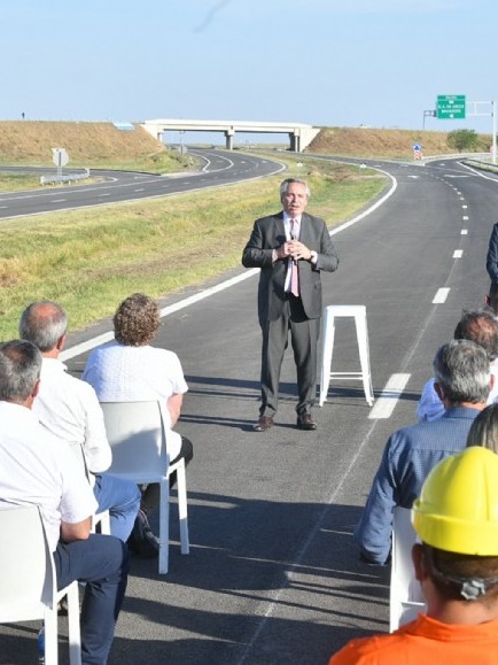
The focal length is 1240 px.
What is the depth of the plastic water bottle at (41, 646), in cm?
583.2
